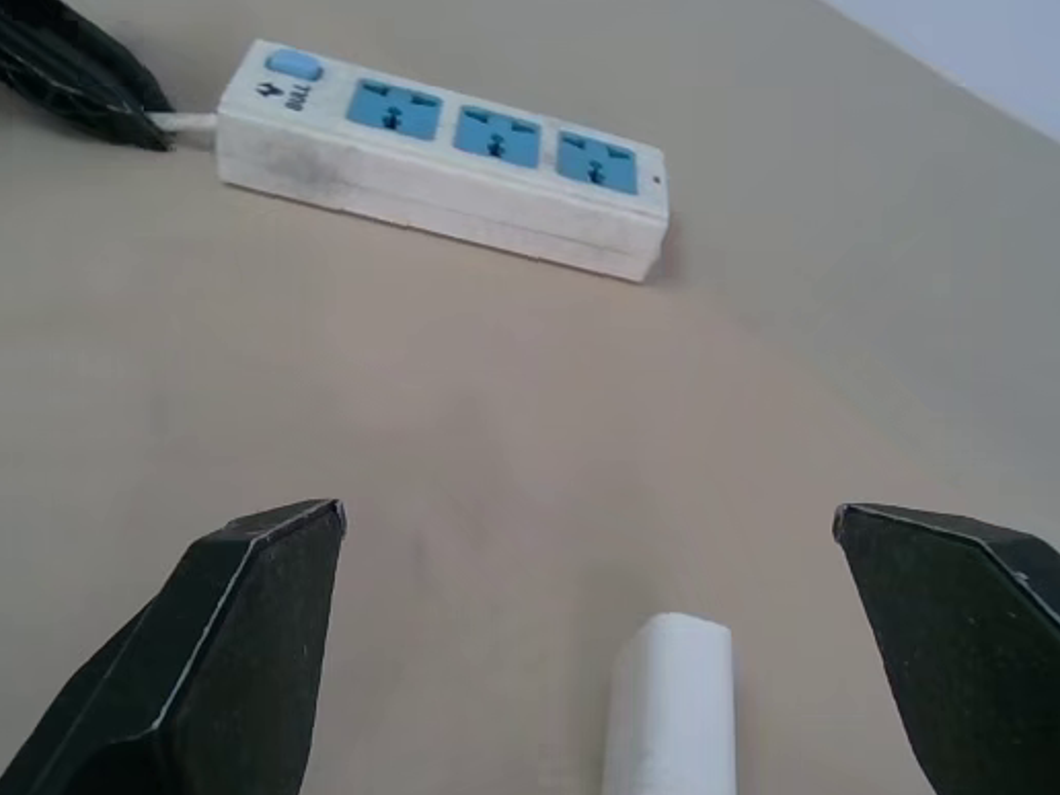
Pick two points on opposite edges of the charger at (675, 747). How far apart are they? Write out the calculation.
Actual span ~ 3.3 cm
Edge pixels: (605, 744), (734, 751)
Apparent span = sqrt((734 - 605)**2 + (751 - 744)**2) = 129 px
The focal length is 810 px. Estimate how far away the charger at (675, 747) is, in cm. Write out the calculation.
Distance = focal length * actual span / apparent span = 810 * 3.3 / 129 = 20.7 cm
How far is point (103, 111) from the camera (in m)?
0.289
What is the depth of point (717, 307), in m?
0.344
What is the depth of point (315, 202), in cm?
30.9
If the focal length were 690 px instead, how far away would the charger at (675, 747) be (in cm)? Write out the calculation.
Distance = focal length * actual span / apparent span = 690 * 3.3 / 129 = 17.7 cm
